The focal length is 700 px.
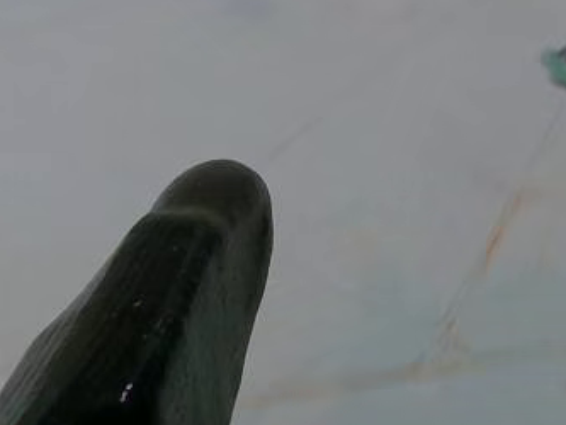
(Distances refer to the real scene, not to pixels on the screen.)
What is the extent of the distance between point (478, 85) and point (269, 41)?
14.3 centimetres

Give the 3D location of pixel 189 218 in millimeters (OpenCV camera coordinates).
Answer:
(-11, 1, 82)

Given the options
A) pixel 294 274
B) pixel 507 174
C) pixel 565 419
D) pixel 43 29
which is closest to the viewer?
pixel 565 419

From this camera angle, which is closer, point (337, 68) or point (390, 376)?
point (390, 376)

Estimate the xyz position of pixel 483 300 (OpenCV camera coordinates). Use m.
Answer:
(0.072, 0.032, 0.244)

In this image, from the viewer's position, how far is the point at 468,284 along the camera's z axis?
251 millimetres

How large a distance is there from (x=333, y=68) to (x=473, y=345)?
0.231m

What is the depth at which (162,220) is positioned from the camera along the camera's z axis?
0.081 m

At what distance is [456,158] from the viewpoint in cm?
32.5

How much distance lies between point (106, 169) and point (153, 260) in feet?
0.846

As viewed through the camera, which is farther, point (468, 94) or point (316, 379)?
point (468, 94)

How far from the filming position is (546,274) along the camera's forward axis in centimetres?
25.4

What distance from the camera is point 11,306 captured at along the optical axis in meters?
0.250

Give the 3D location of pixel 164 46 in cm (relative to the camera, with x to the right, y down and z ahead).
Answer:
(-7.5, -10.6, 44.2)

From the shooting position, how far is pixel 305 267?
26.2cm

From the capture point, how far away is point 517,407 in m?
0.206

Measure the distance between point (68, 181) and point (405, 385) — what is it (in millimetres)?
178

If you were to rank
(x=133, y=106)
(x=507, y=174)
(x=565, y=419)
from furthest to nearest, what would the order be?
1. (x=133, y=106)
2. (x=507, y=174)
3. (x=565, y=419)

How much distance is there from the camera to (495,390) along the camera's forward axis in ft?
0.694

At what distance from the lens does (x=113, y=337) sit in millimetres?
65

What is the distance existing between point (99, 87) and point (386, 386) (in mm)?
255

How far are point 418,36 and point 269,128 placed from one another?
16.3 centimetres

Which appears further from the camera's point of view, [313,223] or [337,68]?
[337,68]
